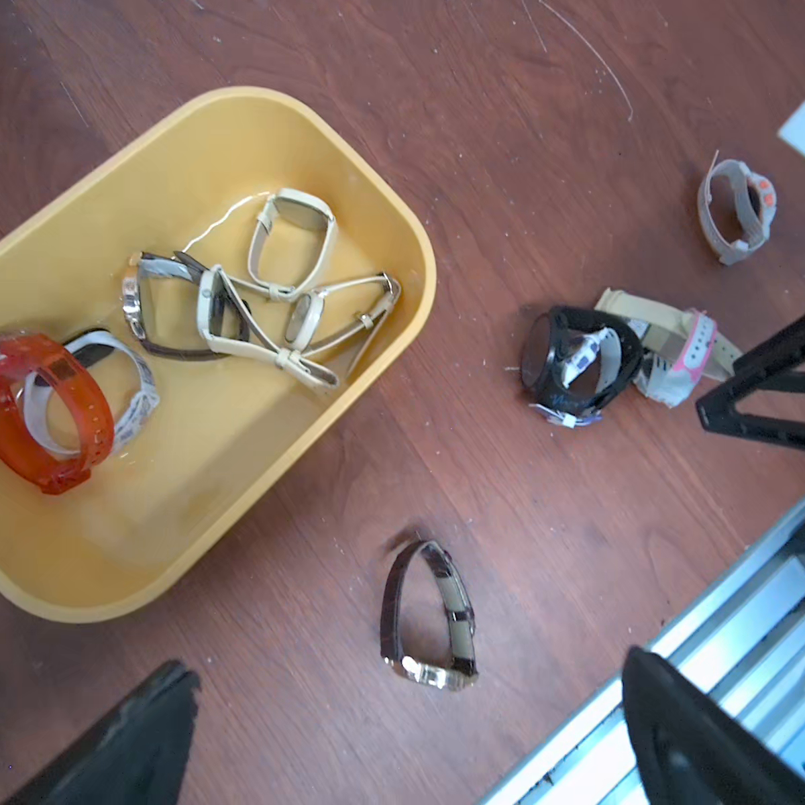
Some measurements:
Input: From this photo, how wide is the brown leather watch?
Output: 5.3 cm or so.
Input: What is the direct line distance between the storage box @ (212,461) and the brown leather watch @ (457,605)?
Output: That's roughly 16.1 cm.
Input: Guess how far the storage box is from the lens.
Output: The camera is 26.4 cm from the storage box.
